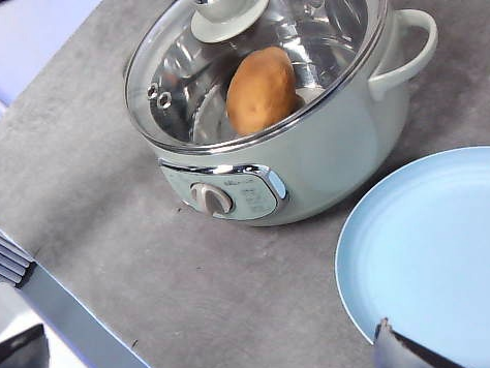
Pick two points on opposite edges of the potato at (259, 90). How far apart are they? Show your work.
Physical size ≈ 6.5 cm
Edge pixels: (226, 100), (295, 80)
Size in pixels = √((295 - 226)² + (100 - 80)²) = 72 px
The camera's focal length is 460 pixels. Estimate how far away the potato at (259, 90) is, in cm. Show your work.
Depth = focal length × physical size / size in pixels = 460 × 6.5 / 72 = 41.5 cm
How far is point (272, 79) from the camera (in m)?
0.418
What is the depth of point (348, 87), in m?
0.340
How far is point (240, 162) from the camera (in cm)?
36.7
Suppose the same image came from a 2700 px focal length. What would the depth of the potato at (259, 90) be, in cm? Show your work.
Depth = focal length × physical size / size in pixels = 2700 × 6.5 / 72 = 243.8 cm
